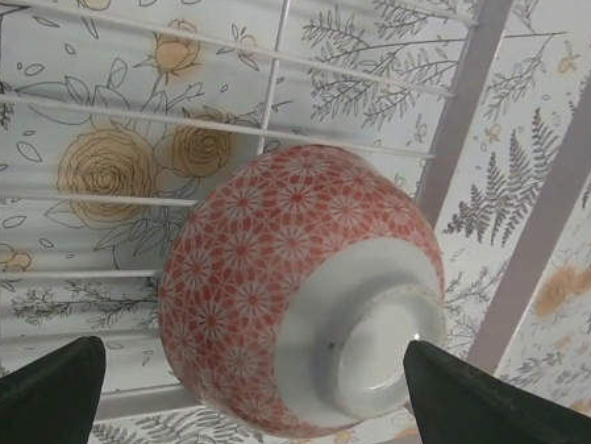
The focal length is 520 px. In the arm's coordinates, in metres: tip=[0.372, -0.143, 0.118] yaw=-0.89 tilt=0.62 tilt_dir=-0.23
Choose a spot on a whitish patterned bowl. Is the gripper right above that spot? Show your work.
Whitish patterned bowl: at (302, 281)
Where the gripper would land: (235, 329)
Error right in the image ≈ 0.020 m
Error up in the image ≈ 0.013 m
Image right, in the arm's axes = (cos(yaw), sin(yaw)) = (cos(-0.89), sin(-0.89)) = (0.629, -0.777)
Image up, in the arm's axes = (-sin(yaw), cos(yaw)) = (0.777, 0.629)
Move = error right * image right + error up * image up = 0.020 * (0.629, -0.777) + 0.013 * (0.777, 0.629) = (0.023, -0.007) m
Target = tip + move = (0.372, -0.143) + (0.023, -0.007) = (0.395, -0.150) m
Length of the move = sqrt(0.023^2 + (-0.007)^2) = 0.024 m
Lined up (within 0.02 m)? 0.024 >= 0.02, so no
